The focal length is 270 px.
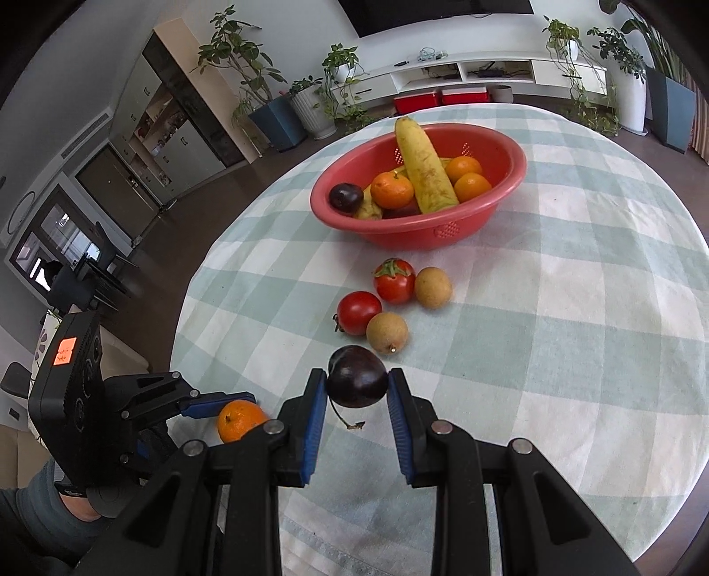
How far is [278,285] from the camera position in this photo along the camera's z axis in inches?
10.76

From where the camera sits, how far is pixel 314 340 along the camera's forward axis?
21.3 cm

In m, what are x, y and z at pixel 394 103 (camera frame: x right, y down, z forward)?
(0.300, -1.596, 1.672)

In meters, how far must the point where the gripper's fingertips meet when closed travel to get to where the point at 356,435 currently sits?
0.050

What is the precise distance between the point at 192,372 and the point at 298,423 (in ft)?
0.781

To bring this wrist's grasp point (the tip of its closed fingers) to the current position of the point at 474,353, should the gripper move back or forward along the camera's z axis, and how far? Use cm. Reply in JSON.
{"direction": "forward", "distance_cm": 2.6}

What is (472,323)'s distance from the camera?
0.166 m

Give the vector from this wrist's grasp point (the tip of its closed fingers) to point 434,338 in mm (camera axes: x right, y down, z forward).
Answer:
(50, -16, 43)

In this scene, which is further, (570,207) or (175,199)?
(175,199)

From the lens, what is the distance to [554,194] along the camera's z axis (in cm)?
19.1

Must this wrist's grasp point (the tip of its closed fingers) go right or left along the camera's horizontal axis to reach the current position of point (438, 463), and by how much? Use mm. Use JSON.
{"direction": "right", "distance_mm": 23}

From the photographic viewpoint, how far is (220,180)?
2.847m

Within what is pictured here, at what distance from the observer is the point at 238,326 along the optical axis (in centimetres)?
26.3

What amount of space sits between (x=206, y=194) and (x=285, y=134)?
4.717 ft

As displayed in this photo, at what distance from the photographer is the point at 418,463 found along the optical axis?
68 millimetres

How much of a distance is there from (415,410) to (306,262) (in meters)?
0.215

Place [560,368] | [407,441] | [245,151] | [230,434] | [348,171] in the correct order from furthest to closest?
[245,151], [348,171], [230,434], [560,368], [407,441]

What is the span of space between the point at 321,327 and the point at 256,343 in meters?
0.069

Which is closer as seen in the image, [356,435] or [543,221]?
[356,435]

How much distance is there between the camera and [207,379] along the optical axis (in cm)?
23.8

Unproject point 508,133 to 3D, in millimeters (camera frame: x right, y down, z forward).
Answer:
(216, -247, 281)

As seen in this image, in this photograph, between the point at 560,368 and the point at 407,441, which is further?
the point at 560,368

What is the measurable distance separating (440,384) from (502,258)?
0.350ft

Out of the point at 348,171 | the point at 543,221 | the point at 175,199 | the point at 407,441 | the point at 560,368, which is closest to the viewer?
the point at 407,441

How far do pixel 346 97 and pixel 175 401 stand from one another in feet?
7.264

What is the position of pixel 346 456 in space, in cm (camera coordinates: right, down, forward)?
(-0.6, 9.1, 14.9)

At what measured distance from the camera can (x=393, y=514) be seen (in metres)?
0.117
